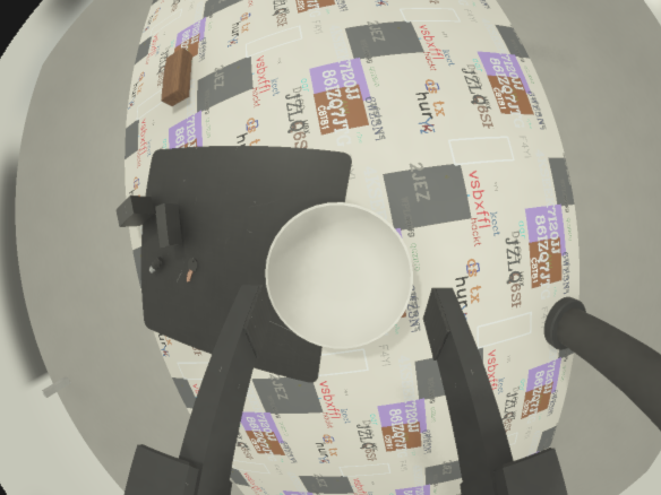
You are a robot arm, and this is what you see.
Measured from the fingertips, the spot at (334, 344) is 22.7 centimeters away.
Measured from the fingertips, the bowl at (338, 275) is 23.5 centimeters away.
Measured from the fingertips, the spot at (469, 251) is 27.6 centimeters away.
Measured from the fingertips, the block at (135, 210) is 42.0 centimeters away.
